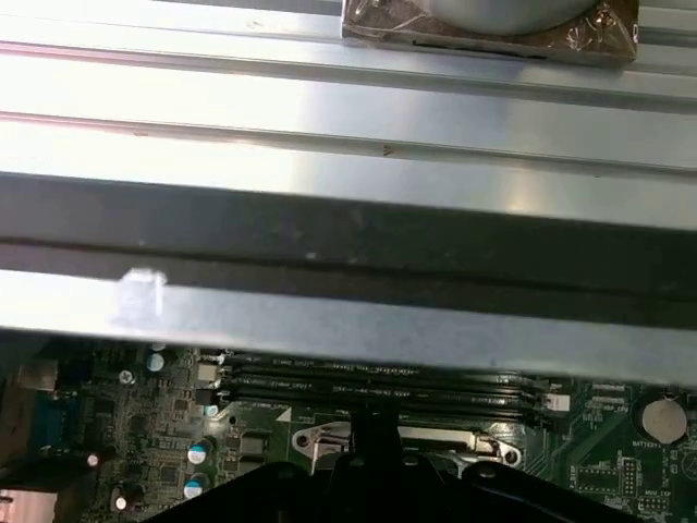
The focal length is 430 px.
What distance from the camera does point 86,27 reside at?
22.8 centimetres

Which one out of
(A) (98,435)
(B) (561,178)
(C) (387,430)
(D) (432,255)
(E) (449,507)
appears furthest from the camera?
(B) (561,178)

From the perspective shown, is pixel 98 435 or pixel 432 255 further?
pixel 98 435

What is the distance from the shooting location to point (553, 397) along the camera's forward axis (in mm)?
181

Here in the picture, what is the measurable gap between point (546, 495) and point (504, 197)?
0.17 metres

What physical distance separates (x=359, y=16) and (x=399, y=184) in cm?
9.1

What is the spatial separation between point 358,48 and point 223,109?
8.0 centimetres

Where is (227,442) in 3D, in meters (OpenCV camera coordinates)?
(-0.053, 0.079, 0.191)

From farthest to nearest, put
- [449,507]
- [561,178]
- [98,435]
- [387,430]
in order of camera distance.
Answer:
[561,178], [98,435], [387,430], [449,507]

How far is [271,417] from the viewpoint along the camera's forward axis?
0.19m

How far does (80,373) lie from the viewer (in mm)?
187

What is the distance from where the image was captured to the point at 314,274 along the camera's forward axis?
2.02 inches

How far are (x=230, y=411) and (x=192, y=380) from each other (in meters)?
0.02

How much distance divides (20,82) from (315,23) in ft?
0.52

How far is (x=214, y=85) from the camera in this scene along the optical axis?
230 mm

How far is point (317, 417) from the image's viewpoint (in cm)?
19.3

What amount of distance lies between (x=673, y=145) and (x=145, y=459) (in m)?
0.30

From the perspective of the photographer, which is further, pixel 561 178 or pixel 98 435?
pixel 561 178

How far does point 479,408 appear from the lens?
0.635 ft

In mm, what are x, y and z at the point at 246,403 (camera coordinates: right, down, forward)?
(-45, 62, 194)

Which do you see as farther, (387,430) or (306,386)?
(306,386)

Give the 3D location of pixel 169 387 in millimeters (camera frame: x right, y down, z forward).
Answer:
(-80, 55, 194)

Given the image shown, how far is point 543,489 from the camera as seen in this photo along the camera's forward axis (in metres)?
0.10
